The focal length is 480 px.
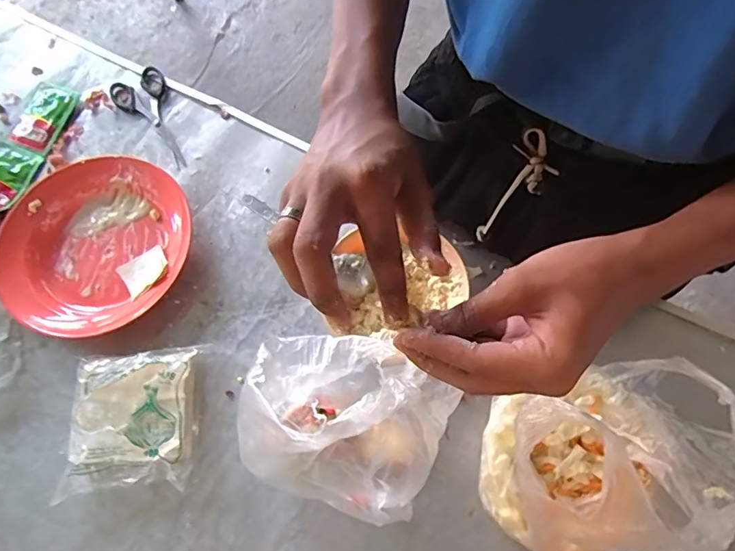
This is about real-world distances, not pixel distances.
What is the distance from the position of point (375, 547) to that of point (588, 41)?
419 mm

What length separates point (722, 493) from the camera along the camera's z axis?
32.3 centimetres

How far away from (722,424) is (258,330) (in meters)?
0.458

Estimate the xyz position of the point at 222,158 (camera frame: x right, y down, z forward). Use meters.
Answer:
(-0.178, -0.143, 0.590)

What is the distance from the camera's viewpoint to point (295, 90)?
1.512m

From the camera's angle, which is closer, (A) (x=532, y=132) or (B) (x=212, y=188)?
(A) (x=532, y=132)

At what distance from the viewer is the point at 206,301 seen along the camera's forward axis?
1.711 feet

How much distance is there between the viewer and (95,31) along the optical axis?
1592 millimetres

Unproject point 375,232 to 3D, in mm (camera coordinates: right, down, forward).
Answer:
(4, -25, 277)

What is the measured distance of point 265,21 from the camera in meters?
1.615

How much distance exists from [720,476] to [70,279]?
0.629 metres

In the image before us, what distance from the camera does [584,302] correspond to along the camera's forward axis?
255mm

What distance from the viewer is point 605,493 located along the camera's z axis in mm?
286

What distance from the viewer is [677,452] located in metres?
0.357

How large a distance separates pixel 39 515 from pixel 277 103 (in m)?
1.307

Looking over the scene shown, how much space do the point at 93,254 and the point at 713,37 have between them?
57.5 cm

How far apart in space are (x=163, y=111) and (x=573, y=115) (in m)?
0.511

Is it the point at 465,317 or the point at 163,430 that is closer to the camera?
the point at 465,317

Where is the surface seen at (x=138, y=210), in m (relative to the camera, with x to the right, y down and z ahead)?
(-0.269, -0.076, 0.564)

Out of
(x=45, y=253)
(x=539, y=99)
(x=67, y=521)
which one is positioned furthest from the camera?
(x=45, y=253)

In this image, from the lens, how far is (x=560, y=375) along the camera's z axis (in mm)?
253

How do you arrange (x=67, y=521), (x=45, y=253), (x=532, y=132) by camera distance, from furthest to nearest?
(x=45, y=253)
(x=67, y=521)
(x=532, y=132)
